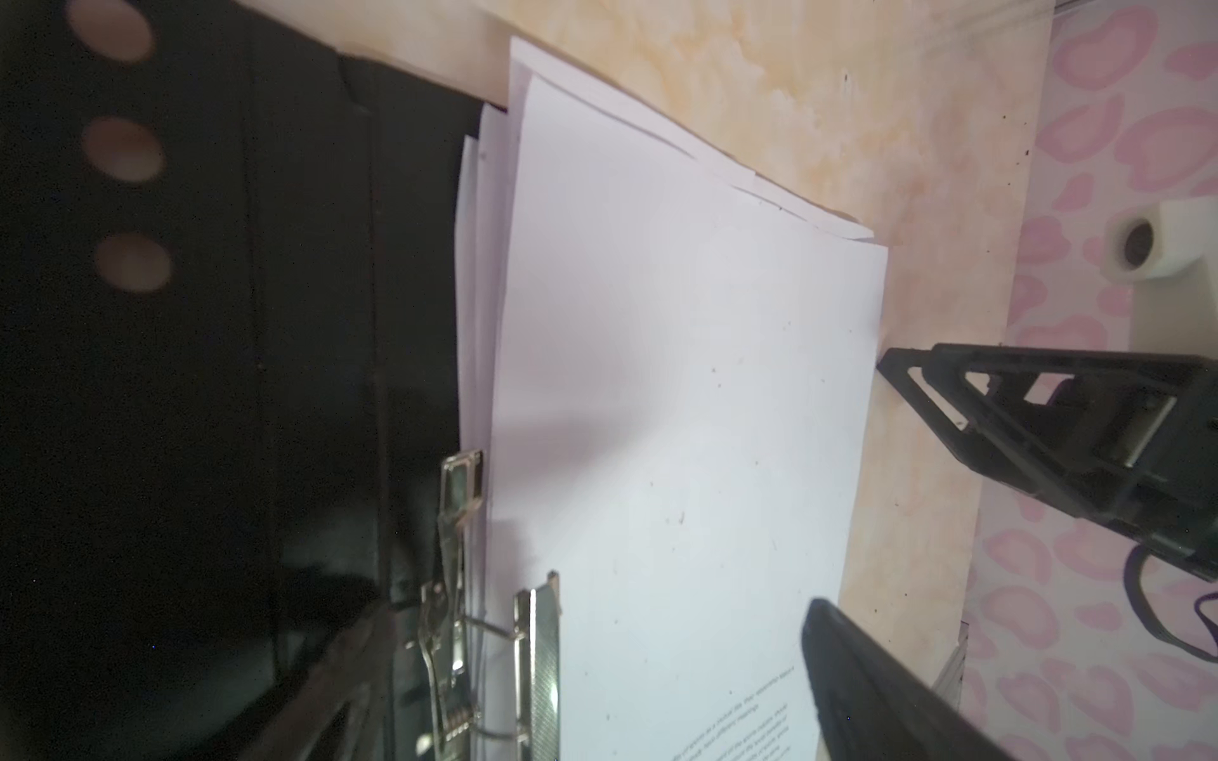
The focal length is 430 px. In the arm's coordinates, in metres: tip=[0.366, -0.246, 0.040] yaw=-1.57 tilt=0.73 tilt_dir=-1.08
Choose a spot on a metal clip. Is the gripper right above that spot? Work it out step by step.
Metal clip: at (536, 658)
Going straight down, the gripper lands at: (527, 568)
Gap right in the image ≈ 0.000 m
Gap up in the image ≈ -0.022 m
Image right, in the arm's axes = (cos(yaw), sin(yaw)) = (cos(-1.57), sin(-1.57)) = (0.001, -1.000)
Image up, in the arm's axes = (-sin(yaw), cos(yaw)) = (1.000, 0.001)
Move = gap right × image right + gap up × image up = 0.000 × (0.001, -1.000) + (-0.022) × (1.000, 0.001) = (-0.022, 0.000) m
Goal = tip + move = (0.366, -0.246) + (-0.022, 0.000) = (0.344, -0.246) m
Distance to move = √((-0.022)² + 0.000²) = 0.022 m
Lined up (within 0.02 m)? 0.022 ≥ 0.02, so no
